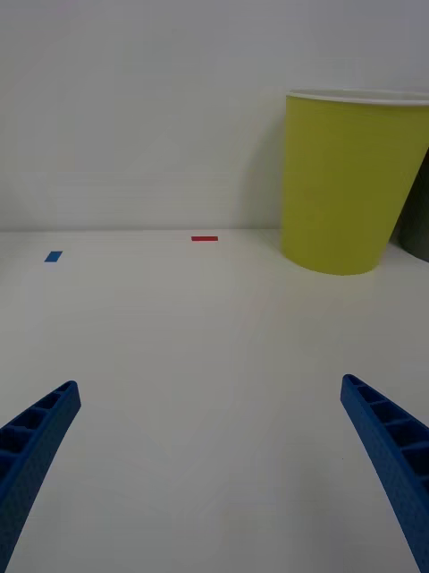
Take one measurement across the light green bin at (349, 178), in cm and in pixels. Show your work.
Actual size ≈ 23.5 cm
Opposite edges: (352, 274), (356, 98)
Size in the image = √((356 − 352)² + (274 − 98)²) = 176 px
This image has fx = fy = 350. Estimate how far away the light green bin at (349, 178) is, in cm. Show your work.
Depth = focal length × actual size / size in the image = 350 × 23.5 / 176 = 46.7 cm
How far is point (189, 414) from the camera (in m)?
0.30
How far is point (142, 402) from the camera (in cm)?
30.9
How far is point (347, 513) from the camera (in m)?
0.23
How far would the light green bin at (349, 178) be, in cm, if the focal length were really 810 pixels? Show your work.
Depth = focal length × actual size / size in the image = 810 × 23.5 / 176 = 108.2 cm
